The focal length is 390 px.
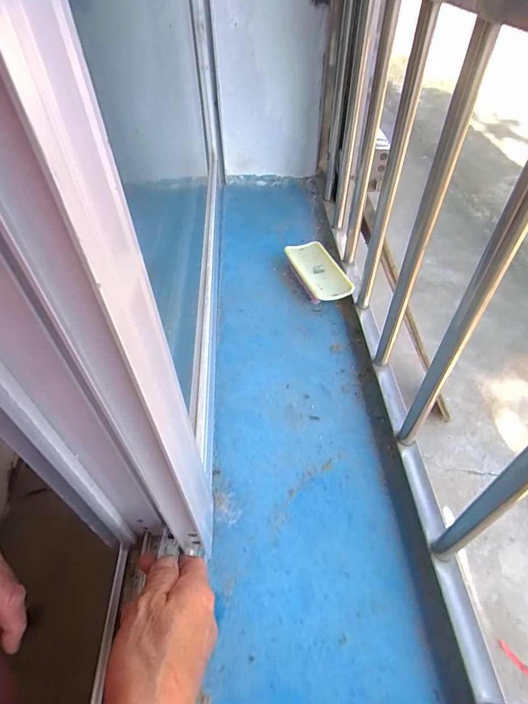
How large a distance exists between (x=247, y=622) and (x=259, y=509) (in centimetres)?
9.0

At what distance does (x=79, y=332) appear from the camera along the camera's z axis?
5.67 inches

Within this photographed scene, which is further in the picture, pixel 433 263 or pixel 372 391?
pixel 433 263

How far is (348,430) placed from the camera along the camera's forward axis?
17.38 inches

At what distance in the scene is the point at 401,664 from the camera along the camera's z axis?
0.303 meters

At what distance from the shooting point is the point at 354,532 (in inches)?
14.48

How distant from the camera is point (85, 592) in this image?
3.904 ft

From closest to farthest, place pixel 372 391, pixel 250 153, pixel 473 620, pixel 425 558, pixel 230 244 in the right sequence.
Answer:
pixel 473 620 < pixel 425 558 < pixel 372 391 < pixel 230 244 < pixel 250 153

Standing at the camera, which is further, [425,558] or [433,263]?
[433,263]

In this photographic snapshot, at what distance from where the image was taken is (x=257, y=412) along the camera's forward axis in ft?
1.479

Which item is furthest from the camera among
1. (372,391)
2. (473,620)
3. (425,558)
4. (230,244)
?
(230,244)

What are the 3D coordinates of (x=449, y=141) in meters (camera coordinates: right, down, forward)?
(0.142, -0.161, 0.291)

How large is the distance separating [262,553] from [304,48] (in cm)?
79.6

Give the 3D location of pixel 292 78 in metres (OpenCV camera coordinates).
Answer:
(0.054, -0.512, 0.714)

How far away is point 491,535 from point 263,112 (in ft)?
4.672

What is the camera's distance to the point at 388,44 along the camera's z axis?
1.330ft

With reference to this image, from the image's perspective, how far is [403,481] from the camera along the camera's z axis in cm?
39.9

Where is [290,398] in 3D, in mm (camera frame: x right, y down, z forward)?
(32, 56, 468)

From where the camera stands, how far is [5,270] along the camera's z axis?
134 mm

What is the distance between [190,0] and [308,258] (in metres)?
0.423

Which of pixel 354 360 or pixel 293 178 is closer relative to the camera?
pixel 354 360

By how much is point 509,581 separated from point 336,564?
120.5 cm

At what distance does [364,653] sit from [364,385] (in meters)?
0.269
